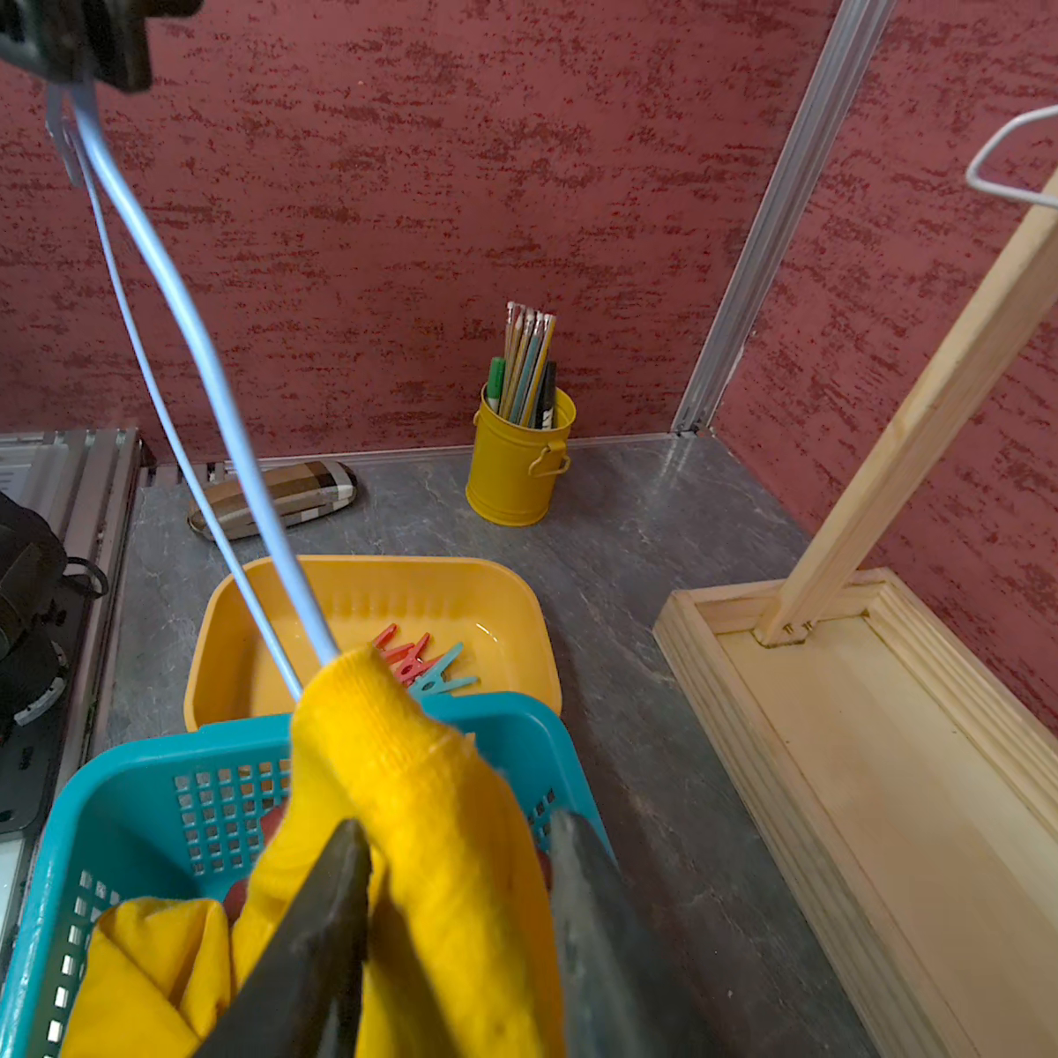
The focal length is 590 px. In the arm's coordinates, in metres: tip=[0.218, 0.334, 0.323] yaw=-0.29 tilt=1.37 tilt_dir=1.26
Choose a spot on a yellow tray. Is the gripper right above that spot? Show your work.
Yellow tray: at (460, 600)
Spot straight below the gripper: (457, 856)
Error right in the picture ≈ 0.034 m
Error up in the picture ≈ 0.313 m
Picture right, in the arm's axes = (cos(yaw), sin(yaw)) = (cos(-0.29), sin(-0.29)) = (0.958, -0.286)
Picture up, in the arm's axes = (-sin(yaw), cos(yaw)) = (0.286, 0.958)
Move = error right × picture right + error up × picture up = 0.034 × (0.958, -0.286) + 0.313 × (0.286, 0.958) = (0.122, 0.290) m
New position = tip + move = (0.218, 0.334) + (0.122, 0.290) = (0.340, 0.624) m
Length of the move = √(0.122² + 0.290²) = 0.315 m
Lined up (within 0.02 m)? 0.315 ≥ 0.02, so no
